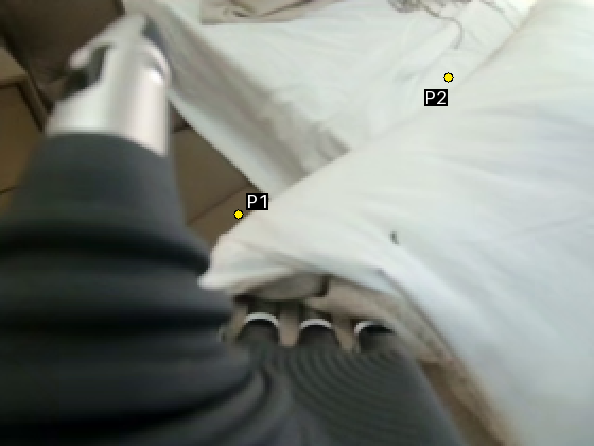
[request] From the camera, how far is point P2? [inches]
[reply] approximately 16.3 in
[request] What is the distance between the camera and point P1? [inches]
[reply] approximately 18.4 in
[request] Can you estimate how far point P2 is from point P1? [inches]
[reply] approximately 15.0 in
